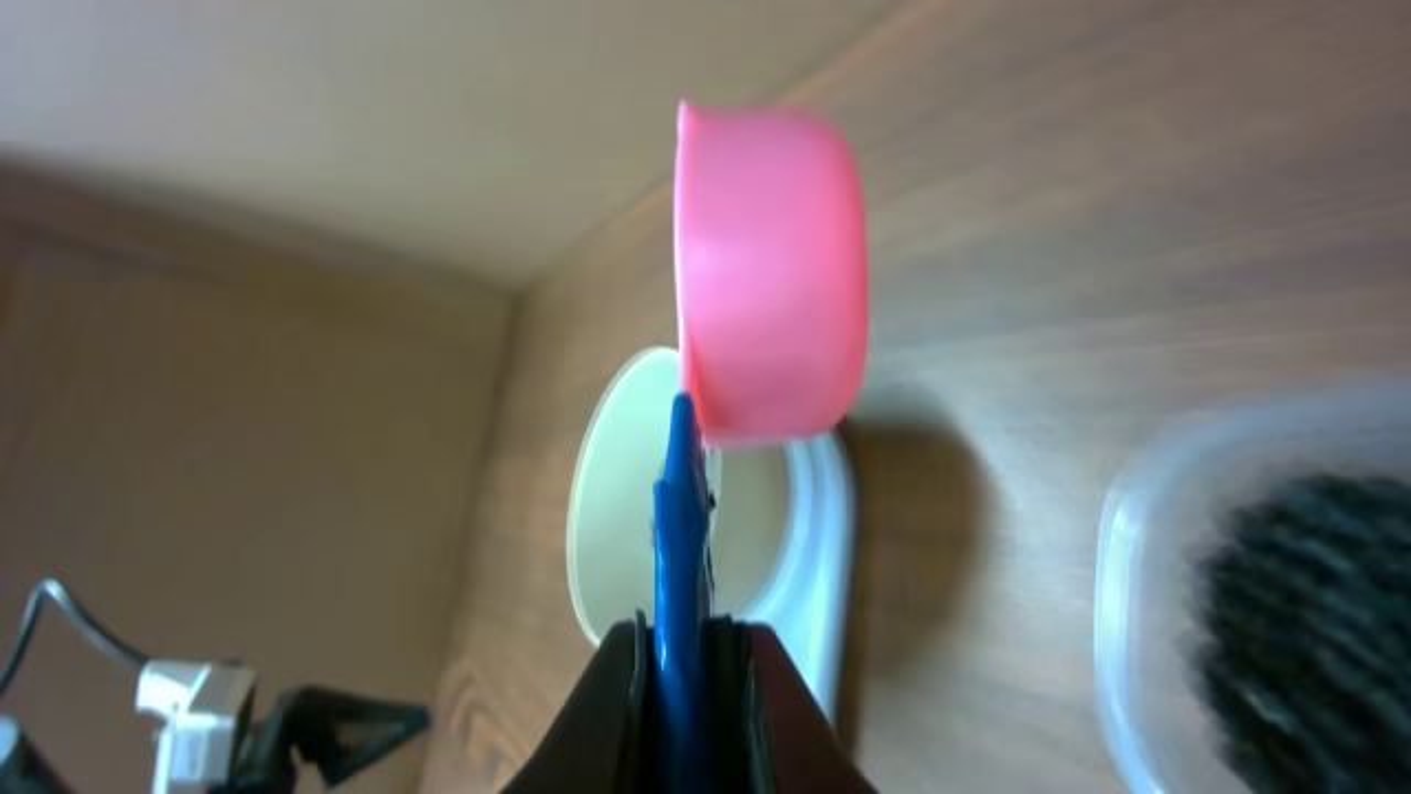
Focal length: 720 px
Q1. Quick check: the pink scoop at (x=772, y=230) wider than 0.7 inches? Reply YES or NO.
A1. YES

